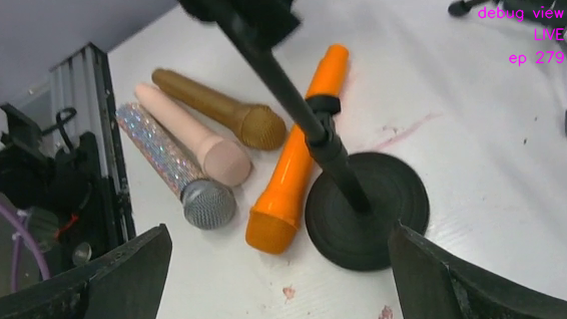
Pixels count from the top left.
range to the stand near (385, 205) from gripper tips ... 8.7 inches
